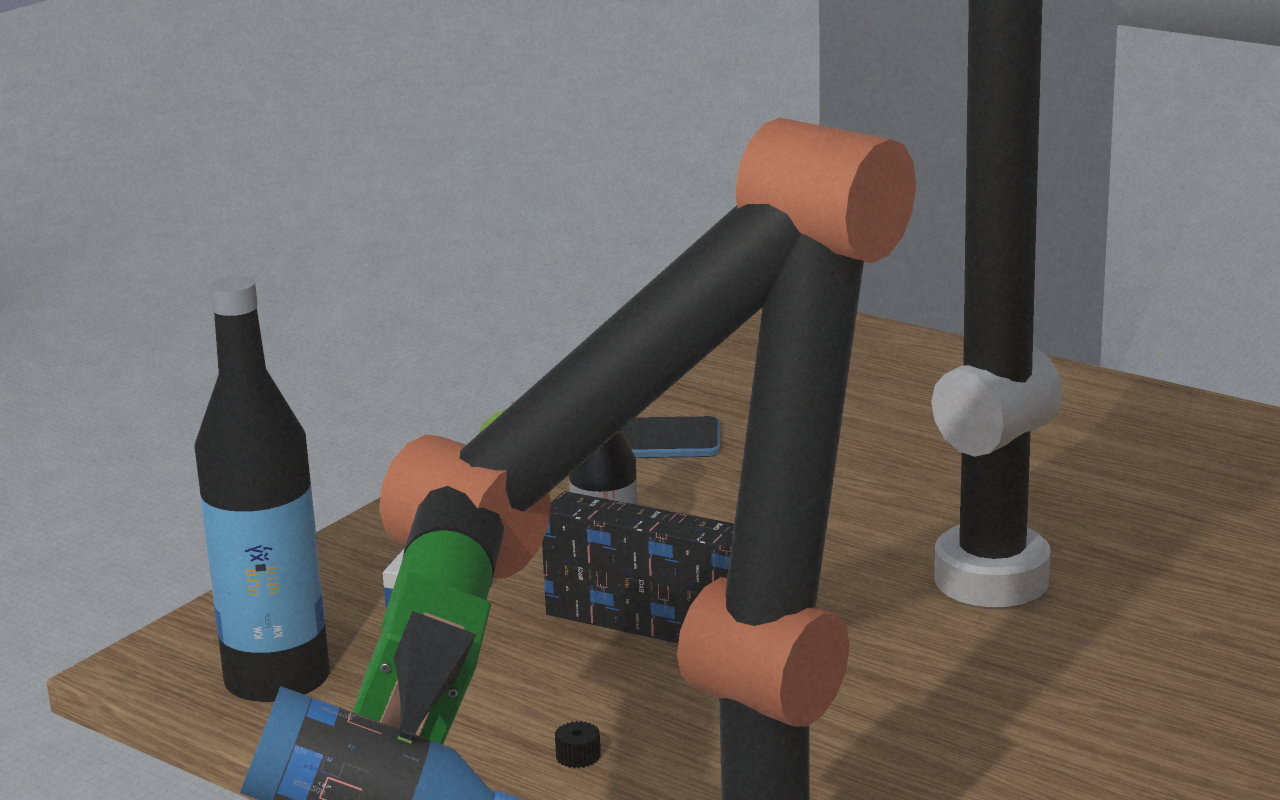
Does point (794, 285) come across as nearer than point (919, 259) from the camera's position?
Yes

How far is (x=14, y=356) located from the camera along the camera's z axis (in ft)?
14.031

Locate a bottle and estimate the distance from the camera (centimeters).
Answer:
[258, 515], 155.0 centimeters

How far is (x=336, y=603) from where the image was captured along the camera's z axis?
1738 millimetres

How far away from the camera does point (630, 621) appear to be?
1.675 meters

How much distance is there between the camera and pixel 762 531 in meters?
1.247

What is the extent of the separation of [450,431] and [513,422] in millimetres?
2641

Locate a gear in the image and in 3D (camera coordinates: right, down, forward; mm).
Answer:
(577,744), at (-41, 228, 1509)

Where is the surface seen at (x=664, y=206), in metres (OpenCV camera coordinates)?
(0.053, -0.420, 4.942)

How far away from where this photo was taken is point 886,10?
344.0 centimetres

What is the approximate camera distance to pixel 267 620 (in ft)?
5.191

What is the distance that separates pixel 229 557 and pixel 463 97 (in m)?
4.304

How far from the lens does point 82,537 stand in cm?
357.3

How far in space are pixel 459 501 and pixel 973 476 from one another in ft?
1.790

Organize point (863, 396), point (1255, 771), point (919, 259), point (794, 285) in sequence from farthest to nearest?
1. point (919, 259)
2. point (863, 396)
3. point (1255, 771)
4. point (794, 285)

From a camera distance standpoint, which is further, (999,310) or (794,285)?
(999,310)

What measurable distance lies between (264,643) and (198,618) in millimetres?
153

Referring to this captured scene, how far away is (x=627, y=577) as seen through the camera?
166.1 centimetres

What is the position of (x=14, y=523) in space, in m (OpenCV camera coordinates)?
(-0.995, 0.197, 3.627)
